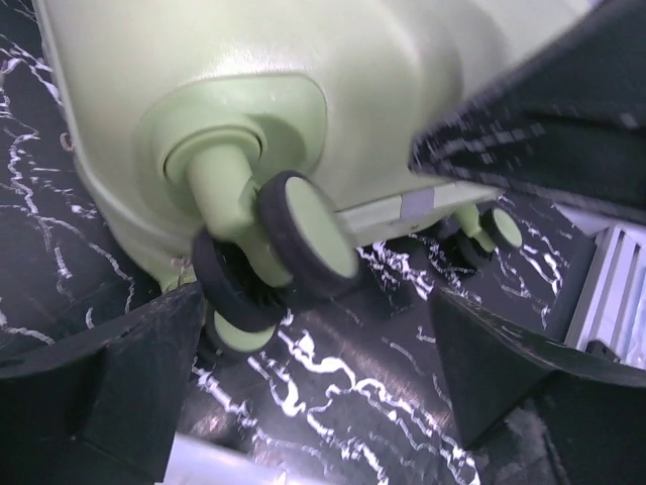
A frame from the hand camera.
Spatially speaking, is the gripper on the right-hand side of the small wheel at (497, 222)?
No

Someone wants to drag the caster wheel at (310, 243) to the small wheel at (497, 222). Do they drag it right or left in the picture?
Right

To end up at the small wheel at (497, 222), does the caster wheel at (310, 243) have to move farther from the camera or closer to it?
Farther

